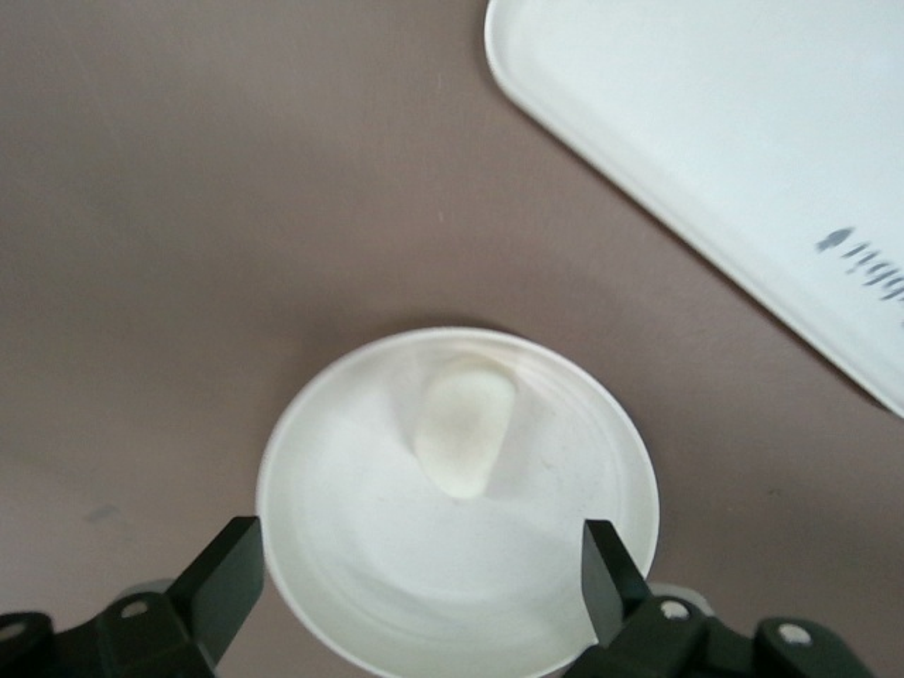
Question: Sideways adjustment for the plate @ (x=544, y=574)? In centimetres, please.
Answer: 5.7 cm right

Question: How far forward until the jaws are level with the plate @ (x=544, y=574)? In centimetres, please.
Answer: ~12.0 cm

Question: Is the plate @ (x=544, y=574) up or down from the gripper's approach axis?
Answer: down

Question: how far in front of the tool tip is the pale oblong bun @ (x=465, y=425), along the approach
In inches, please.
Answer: ~2.9 in

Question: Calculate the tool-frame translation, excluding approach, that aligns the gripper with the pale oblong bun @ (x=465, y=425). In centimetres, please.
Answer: 1.4 cm right, then 2.1 cm up

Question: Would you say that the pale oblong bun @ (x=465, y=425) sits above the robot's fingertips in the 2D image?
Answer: yes

